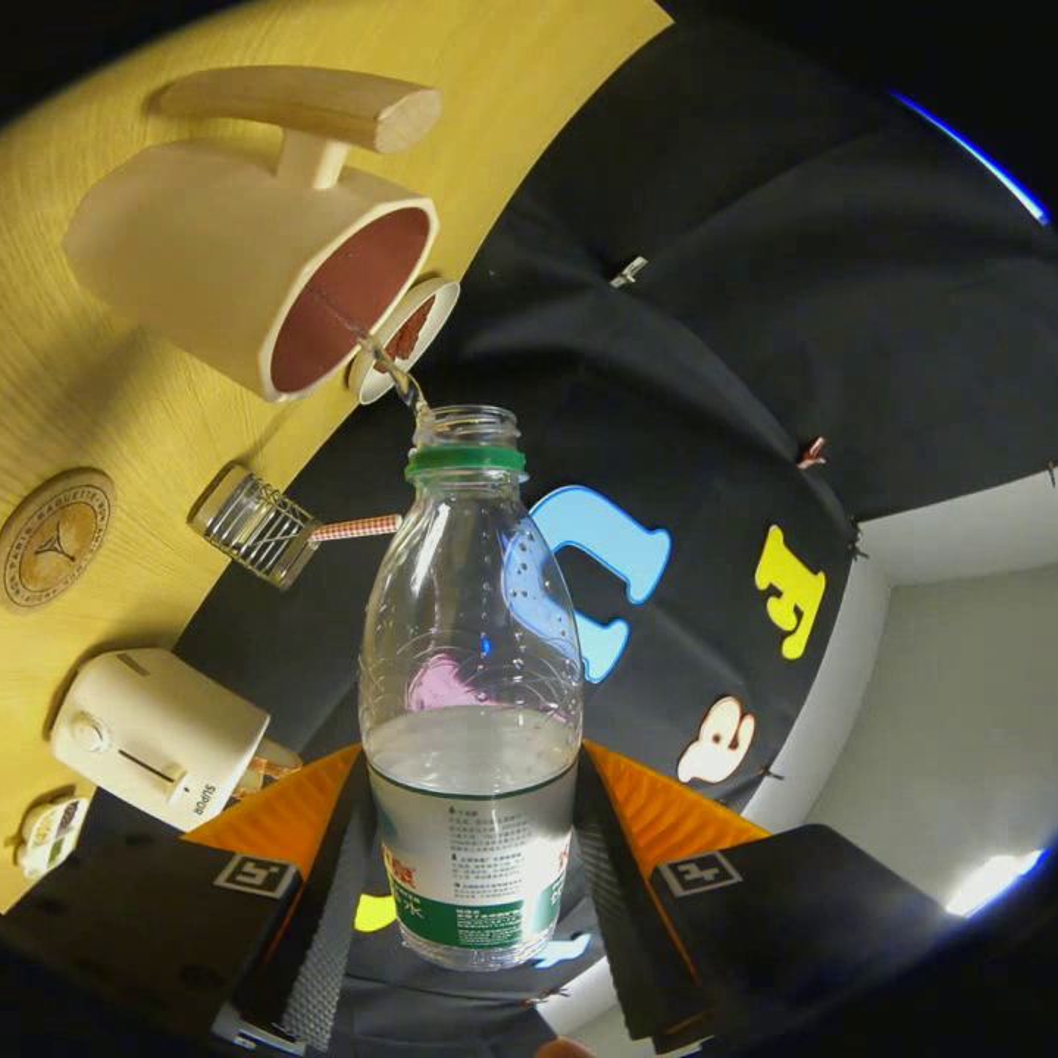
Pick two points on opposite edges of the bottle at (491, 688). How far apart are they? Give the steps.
Real size ~ 5.3 cm
Endpoints: (360, 688), (581, 688)
Apparent size = 581 - 360 = 221 px
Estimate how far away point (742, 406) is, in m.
1.04
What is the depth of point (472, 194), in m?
0.38
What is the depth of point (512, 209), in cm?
76.8
